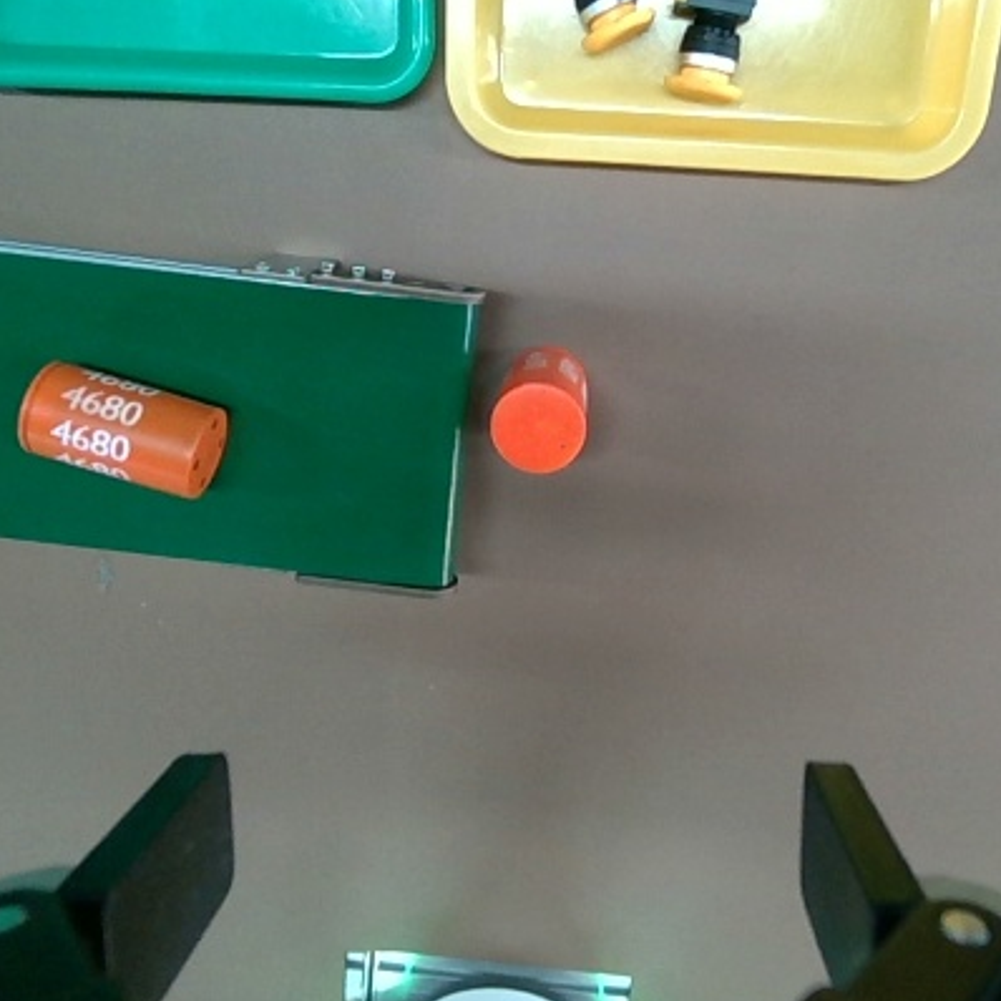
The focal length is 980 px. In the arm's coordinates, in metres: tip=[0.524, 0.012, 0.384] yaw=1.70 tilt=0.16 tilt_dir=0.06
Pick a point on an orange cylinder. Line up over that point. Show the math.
Orange cylinder: pixel (94, 421)
Spot straight below the gripper: (568, 362)
Gap right in the image ≈ -0.221 m
Gap up in the image ≈ -0.013 m
Image right, in the arm's axes = (cos(yaw), sin(yaw)) = (cos(1.70), sin(1.70)) = (-0.129, 0.992)
Image up, in the arm's axes = (-sin(yaw), cos(yaw)) = (-0.992, -0.129)
Move = gap right * image right + gap up * image up = -0.221 * (-0.129, 0.992) + (-0.013) * (-0.992, -0.129) = (0.041, -0.218) m
New position = tip + move = (0.524, 0.012) + (0.041, -0.218) = (0.565, -0.206) m
Distance to move = sqrt(0.041^2 + (-0.218)^2) = 0.222 m
Lined up before the move (within 0.02 m)? 0.222 >= 0.02, so no
